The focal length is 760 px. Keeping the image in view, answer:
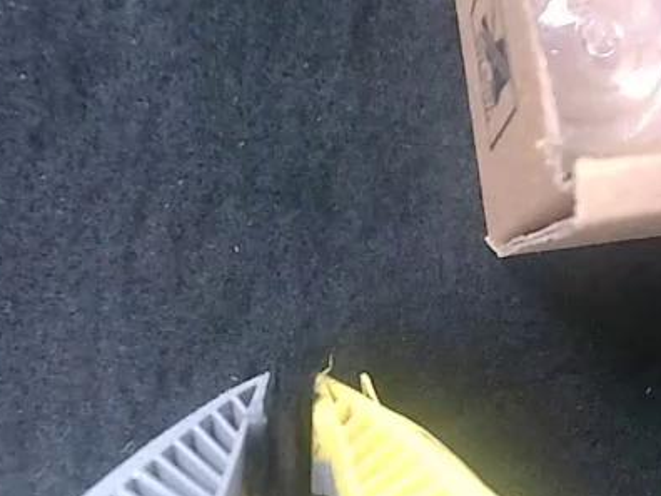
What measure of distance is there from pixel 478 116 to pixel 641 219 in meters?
0.05

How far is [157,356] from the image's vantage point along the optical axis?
138mm

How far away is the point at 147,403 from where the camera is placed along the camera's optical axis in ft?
0.45

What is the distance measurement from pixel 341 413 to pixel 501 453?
1.39 inches

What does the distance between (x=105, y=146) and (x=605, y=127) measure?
92 mm

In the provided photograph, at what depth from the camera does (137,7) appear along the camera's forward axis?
0.481 ft

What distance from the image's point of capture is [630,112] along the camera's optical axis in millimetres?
140

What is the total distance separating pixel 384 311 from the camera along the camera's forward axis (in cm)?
13.7

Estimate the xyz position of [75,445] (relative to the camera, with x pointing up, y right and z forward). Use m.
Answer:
(-0.035, -0.046, 0.137)

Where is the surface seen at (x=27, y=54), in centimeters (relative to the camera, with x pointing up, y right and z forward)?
(3.6, -5.6, 14.6)

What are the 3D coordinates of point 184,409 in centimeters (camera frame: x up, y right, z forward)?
(-2.9, -2.6, 13.7)

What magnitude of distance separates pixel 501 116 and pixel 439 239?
32 mm

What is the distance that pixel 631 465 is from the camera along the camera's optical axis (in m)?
0.13

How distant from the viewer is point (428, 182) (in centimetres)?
14.0

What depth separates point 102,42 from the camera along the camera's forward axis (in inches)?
5.75

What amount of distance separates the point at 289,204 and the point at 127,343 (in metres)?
0.04

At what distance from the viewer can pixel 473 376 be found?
13.5 cm

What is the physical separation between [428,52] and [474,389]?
6.3cm
